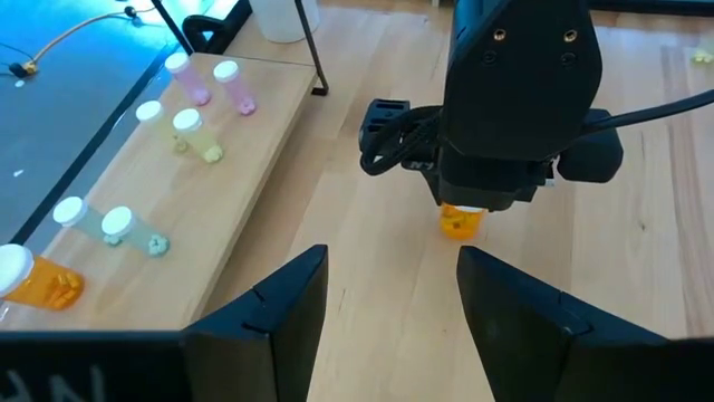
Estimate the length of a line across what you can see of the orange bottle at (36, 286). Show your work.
Physical size ≈ 4.3 cm
Edges: (33, 305), (43, 258)
Size in the image = √((43 - 33)² + (305 - 258)²) = 48 px
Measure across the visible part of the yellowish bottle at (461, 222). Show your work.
Physical size ≈ 3.9 cm
Edges: (439, 220), (480, 225)
Size in the image = √((480 - 439)² + (225 - 220)²) = 41 px
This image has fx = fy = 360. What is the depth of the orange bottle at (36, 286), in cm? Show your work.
Depth = focal length × physical size / size in the image = 360 × 4.3 / 48 = 32.2 cm
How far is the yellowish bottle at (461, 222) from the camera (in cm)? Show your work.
Depth = focal length × physical size / size in the image = 360 × 3.9 / 41 = 34.2 cm
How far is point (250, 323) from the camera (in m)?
0.063
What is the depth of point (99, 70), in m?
2.196
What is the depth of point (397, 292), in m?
0.358
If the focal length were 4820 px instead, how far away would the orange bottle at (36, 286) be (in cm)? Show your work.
Depth = focal length × physical size / size in the image = 4820 × 4.3 / 48 = 431.8 cm
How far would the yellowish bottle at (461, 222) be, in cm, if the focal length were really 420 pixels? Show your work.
Depth = focal length × physical size / size in the image = 420 × 3.9 / 41 = 40.0 cm
